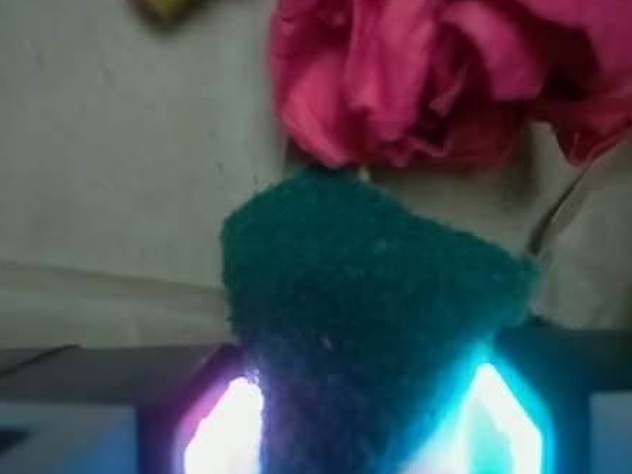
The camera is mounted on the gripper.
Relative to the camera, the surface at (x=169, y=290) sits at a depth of 3.8 inches.
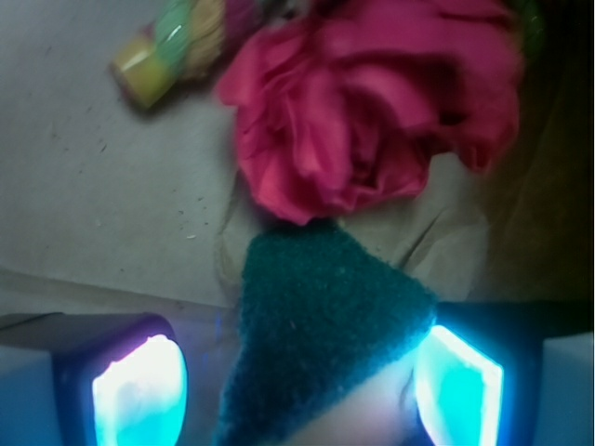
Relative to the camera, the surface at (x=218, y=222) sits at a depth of 3.4 inches.
